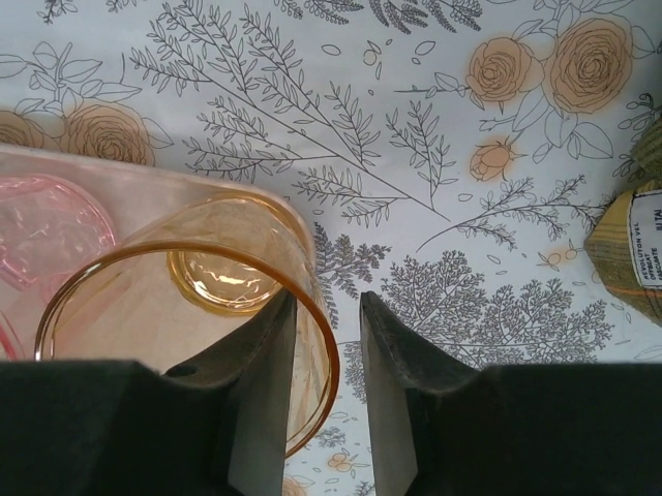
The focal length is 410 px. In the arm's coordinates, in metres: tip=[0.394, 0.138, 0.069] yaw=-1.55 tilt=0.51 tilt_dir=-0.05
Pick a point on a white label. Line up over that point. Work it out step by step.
White label: pixel (644, 219)
Where the gripper would land: (325, 244)
Error right in the picture ≈ 0.137 m
Error up in the picture ≈ 0.020 m
Picture right, in the arm's axes = (cos(yaw), sin(yaw)) = (cos(-1.55), sin(-1.55)) = (0.021, -1.000)
Picture up, in the arm's axes = (-sin(yaw), cos(yaw)) = (1.000, 0.021)
Move = error right × picture right + error up × picture up = 0.137 × (0.021, -1.000) + 0.020 × (1.000, 0.021) = (0.023, -0.137) m
New position = tip + move = (0.394, 0.138) + (0.023, -0.137) = (0.417, 0.001) m
Distance to move = √(0.023² + (-0.137)²) = 0.139 m
Lined up before moving (within 0.02 m)? 0.139 ≥ 0.02, so no
